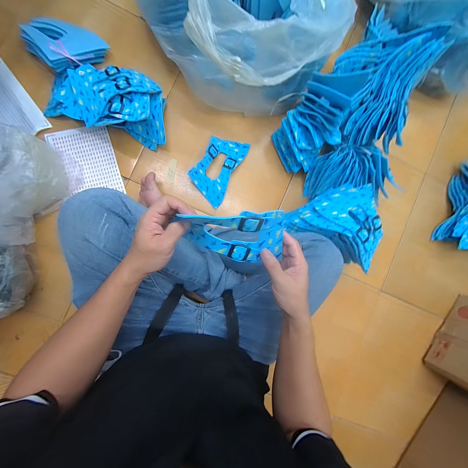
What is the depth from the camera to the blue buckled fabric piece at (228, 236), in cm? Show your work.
Edge pixels: (174, 219), (283, 216)
Real span across the view ~ 16.4 cm
Span in pixels = sqrt((283 - 174)**2 + (219 - 216)**2) = 109 px
Focal length ~ 200 px
Distance from the camera = focal length * real span / span in pixels = 200 * 16.4 / 109 = 30.1 cm
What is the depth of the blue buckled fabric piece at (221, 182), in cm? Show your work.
Edge pixels: (248, 143), (214, 208)
Real span across the view ~ 19.7 cm
Span in pixels = sqrt((248 - 214)**2 + (208 - 143)**2) = 73 px
Distance from the camera = focal length * real span / span in pixels = 200 * 19.7 / 73 = 54.0 cm
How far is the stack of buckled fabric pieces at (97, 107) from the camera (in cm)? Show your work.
Edge pixels: (53, 83), (163, 118)
Real span across the view ~ 27.8 cm
Span in pixels = sqrt((163 - 53)**2 + (118 - 83)**2) = 115 px
Distance from the camera = focal length * real span / span in pixels = 200 * 27.8 / 115 = 48.3 cm
